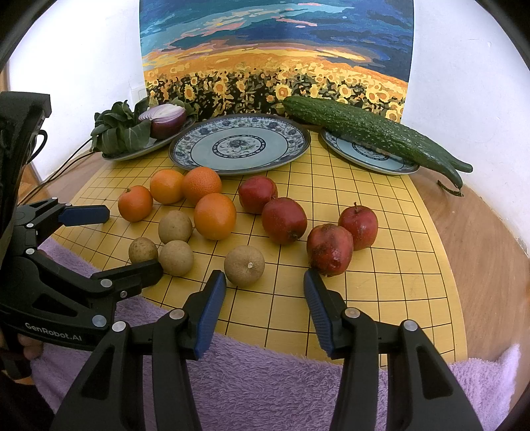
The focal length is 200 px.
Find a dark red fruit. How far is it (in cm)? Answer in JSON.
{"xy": [284, 220], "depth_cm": 13.1}
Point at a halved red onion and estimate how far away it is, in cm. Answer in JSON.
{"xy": [168, 117], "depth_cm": 24.0}
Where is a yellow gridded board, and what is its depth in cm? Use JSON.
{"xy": [396, 280], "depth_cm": 12.2}
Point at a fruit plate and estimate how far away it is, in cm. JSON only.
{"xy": [236, 144], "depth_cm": 24.7}
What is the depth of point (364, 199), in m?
0.180
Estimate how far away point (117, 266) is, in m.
0.132
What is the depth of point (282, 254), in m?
0.141
